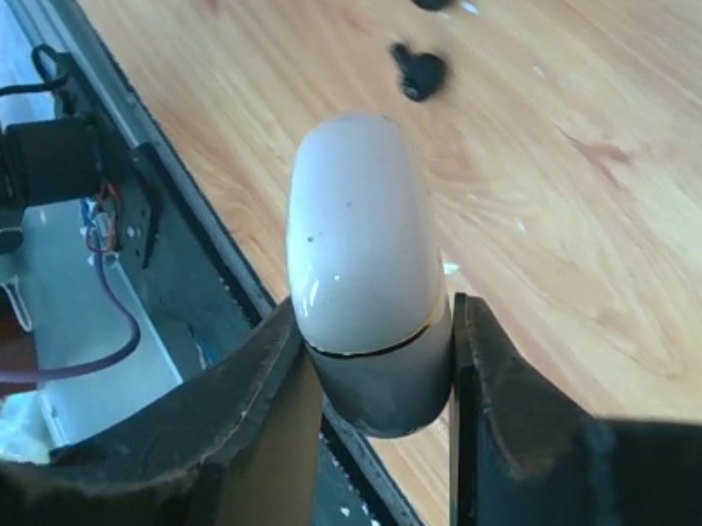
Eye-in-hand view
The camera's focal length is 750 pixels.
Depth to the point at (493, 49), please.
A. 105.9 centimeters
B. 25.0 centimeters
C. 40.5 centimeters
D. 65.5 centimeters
B. 25.0 centimeters
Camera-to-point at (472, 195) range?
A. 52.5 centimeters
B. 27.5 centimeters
B. 27.5 centimeters
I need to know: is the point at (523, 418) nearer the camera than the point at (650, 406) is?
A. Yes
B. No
A. Yes
